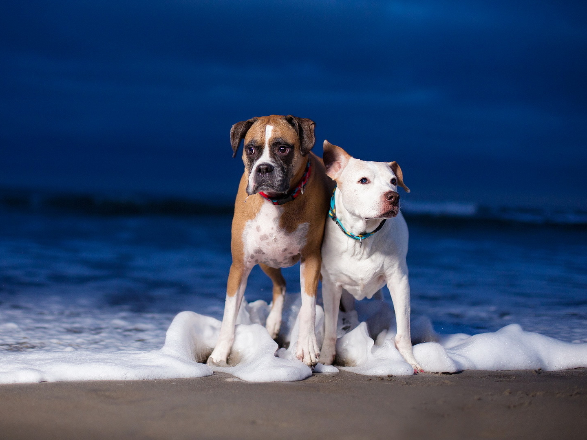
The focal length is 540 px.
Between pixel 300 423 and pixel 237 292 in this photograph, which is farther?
pixel 237 292

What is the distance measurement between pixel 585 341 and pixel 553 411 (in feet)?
8.47

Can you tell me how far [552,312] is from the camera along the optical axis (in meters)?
6.72

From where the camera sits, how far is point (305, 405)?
113 inches

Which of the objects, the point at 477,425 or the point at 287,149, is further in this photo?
the point at 287,149

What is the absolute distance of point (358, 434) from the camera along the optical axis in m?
2.48

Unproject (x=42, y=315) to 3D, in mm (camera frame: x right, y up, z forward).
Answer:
(-2704, -1025, 5686)

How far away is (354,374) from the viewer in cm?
379

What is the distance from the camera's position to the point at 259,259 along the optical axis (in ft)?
13.5

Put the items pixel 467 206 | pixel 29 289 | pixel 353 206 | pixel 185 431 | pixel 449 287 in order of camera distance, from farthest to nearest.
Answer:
pixel 467 206
pixel 449 287
pixel 29 289
pixel 353 206
pixel 185 431

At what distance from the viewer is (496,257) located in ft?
41.9

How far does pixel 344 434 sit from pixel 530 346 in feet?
7.76

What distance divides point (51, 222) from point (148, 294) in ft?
34.6

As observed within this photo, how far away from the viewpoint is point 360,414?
2754mm

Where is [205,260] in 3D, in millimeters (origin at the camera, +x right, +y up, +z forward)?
(-1783, -814, 10900)

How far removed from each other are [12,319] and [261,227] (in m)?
3.16

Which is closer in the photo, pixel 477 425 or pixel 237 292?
pixel 477 425

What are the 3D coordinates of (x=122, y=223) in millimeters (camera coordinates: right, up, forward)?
(-5561, -125, 17287)

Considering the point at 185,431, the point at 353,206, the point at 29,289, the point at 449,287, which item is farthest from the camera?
the point at 449,287

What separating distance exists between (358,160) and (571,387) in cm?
194

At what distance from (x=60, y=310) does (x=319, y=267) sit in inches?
138

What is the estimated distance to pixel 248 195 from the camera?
3.87 m

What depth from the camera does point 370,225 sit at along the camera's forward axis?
3.77m
